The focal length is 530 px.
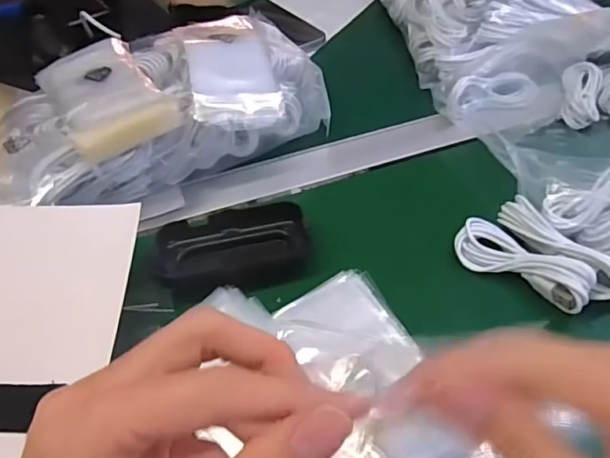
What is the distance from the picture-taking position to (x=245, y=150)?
454 millimetres

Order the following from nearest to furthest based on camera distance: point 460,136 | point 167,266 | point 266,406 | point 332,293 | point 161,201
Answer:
point 266,406, point 332,293, point 167,266, point 161,201, point 460,136

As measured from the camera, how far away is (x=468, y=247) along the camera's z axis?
375mm

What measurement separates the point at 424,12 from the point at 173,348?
0.474 meters

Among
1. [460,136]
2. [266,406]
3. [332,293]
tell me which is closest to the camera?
[266,406]

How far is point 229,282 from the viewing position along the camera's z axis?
0.360 metres

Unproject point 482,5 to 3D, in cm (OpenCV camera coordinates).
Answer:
(17.3, -21.8, 50.9)

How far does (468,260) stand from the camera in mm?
372

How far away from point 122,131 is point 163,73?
0.404 feet

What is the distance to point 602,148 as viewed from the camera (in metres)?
0.451

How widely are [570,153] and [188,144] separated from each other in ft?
1.051

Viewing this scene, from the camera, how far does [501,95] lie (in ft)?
1.576

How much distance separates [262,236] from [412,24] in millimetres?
303

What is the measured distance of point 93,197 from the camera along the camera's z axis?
395mm

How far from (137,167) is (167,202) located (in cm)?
4.8

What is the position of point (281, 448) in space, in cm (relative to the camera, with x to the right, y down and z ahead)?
(-0.7, 6.0, 14.7)

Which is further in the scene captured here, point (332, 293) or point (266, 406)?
point (332, 293)

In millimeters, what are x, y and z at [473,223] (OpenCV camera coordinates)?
(120, -4, 381)

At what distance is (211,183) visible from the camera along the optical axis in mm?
457

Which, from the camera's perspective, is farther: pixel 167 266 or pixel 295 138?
pixel 295 138

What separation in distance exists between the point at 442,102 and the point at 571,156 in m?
0.118

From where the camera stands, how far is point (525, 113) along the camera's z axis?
19.49 inches

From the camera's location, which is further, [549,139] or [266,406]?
[549,139]
